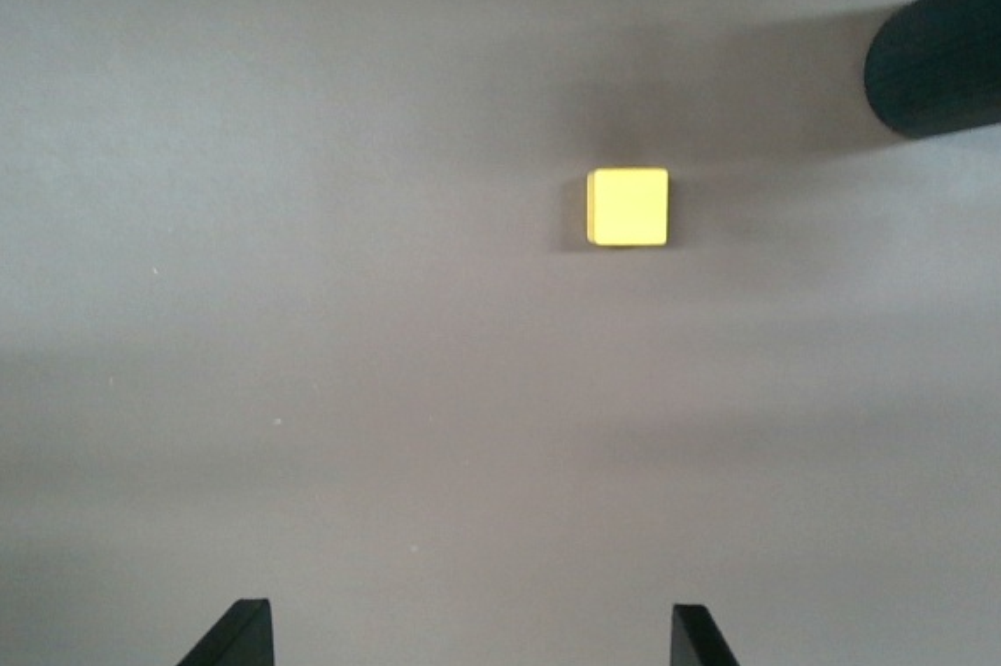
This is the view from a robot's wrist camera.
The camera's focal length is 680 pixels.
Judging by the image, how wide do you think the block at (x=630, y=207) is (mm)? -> Close to 55mm.
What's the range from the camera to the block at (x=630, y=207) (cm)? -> 45.5cm or so.
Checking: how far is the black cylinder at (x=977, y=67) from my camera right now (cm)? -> I'd estimate 37.5cm.
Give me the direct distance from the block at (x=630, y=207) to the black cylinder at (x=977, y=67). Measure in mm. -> Close to 207mm.
